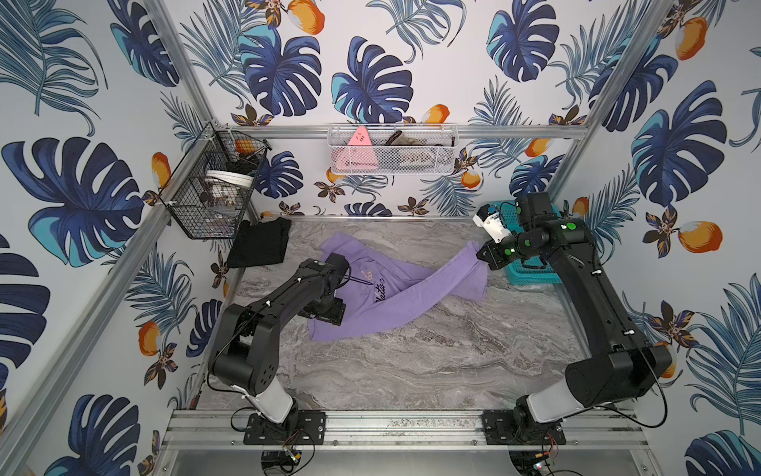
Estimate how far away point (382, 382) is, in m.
0.84
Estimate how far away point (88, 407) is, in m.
0.55
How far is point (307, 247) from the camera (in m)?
1.15
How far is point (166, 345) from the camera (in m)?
0.76
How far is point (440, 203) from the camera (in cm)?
122.8
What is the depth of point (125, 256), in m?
0.61
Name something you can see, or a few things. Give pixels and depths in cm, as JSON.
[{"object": "pink triangular item", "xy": [359, 155], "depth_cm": 88.3}, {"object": "aluminium frame bar", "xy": [399, 131], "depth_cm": 91.6}, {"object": "white bowl in basket", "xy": [235, 180], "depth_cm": 81.3}, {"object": "black wire basket", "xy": [207, 196], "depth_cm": 94.5}, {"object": "folded black t-shirt", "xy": [260, 243], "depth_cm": 109.6}]
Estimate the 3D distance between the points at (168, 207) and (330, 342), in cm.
56.0
